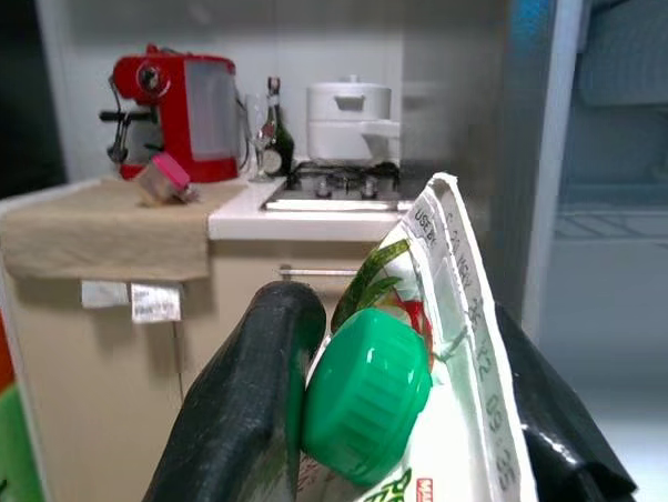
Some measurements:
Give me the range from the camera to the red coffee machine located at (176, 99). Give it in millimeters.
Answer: 961
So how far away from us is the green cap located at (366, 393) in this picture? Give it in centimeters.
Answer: 7.2
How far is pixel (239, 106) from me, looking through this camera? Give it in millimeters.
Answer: 1149
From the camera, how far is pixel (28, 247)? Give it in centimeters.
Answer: 70.2
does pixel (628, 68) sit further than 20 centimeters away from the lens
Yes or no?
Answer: yes
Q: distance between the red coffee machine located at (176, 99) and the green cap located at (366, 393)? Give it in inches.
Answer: 39.9
